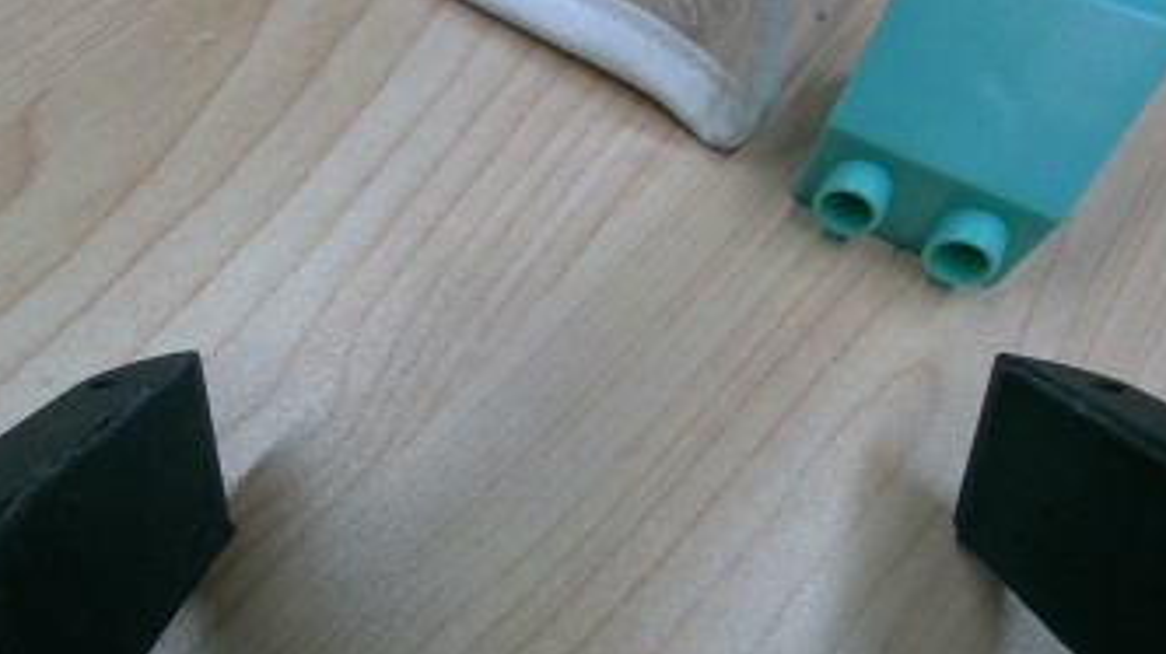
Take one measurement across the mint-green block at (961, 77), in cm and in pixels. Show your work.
True size ≈ 3.2 cm
Edges: (871, 33), (1113, 153)
Size in pixels = sqrt((1113 - 871)^2 + (153 - 33)^2) = 270 px
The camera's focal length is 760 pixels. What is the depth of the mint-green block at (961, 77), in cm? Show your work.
Distance from the camera = focal length * true size / size in pixels = 760 * 3.2 / 270 = 9.0 cm
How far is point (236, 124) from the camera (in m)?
0.117
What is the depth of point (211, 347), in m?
0.103
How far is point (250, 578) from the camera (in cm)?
9.2
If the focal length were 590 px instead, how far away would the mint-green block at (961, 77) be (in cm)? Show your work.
Distance from the camera = focal length * true size / size in pixels = 590 * 3.2 / 270 = 7.0 cm
